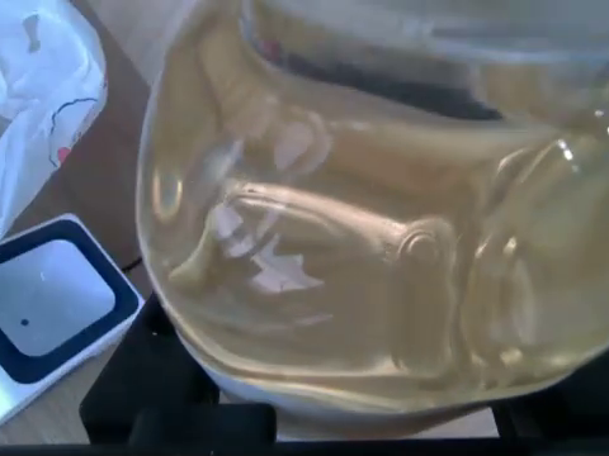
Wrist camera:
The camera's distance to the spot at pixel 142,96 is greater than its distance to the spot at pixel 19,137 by 314 millimetres.
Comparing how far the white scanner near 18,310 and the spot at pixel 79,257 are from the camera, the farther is the spot at pixel 79,257.
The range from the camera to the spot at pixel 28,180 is 237 millimetres.
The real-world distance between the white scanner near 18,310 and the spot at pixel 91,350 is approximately 49 millimetres.
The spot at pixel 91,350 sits 263 millimetres from the camera.
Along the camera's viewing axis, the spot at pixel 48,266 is 275 millimetres out.
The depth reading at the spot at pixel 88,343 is 262 millimetres.
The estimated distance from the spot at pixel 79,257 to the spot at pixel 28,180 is 71 millimetres.
